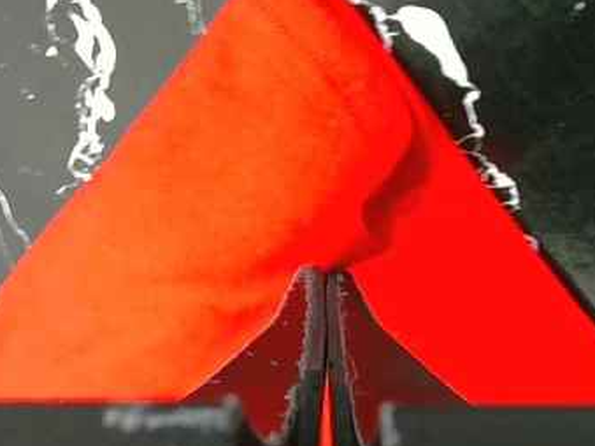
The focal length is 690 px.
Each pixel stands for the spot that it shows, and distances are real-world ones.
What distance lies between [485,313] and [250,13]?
0.106m

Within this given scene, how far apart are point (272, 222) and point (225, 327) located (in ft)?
0.132

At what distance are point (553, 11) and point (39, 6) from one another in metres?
0.183

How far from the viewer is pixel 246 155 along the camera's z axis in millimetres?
206

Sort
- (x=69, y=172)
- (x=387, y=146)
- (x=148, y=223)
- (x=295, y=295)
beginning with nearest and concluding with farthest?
(x=295, y=295)
(x=387, y=146)
(x=148, y=223)
(x=69, y=172)

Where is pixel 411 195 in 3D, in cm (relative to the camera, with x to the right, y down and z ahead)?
(3.1, -0.7, 18.3)

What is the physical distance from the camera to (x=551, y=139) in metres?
0.165

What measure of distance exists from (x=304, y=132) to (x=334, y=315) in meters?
0.087

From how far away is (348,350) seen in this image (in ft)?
0.325

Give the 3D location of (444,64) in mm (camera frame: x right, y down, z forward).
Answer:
(38, -41, 175)

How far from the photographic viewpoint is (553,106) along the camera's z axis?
163 millimetres

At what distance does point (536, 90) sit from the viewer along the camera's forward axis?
0.539ft

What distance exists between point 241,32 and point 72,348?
0.133 metres

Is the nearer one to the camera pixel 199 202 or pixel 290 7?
pixel 290 7

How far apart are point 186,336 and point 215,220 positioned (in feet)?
0.138

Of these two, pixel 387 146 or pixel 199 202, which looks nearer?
pixel 387 146

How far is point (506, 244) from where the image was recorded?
17.4 cm

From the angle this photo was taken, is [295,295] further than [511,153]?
No

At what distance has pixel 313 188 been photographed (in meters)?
0.195

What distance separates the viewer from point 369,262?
0.631ft

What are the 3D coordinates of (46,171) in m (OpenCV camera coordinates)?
(-0.097, -0.020, 0.271)

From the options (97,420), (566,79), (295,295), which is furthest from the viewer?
(566,79)

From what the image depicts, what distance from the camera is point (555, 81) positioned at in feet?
0.529
